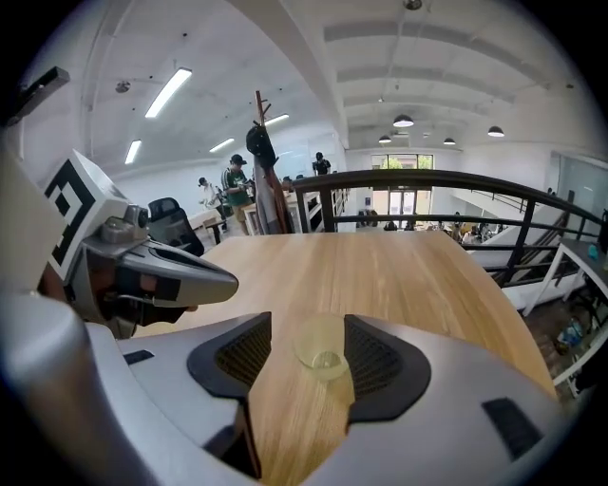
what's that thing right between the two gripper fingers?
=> a see-through yellowish cup
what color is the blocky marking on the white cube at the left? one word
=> black
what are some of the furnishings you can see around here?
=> wooden table, office chair, coat stand
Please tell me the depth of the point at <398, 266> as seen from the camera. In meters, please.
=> 0.371 m.
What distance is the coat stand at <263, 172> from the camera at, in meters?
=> 0.919 m.
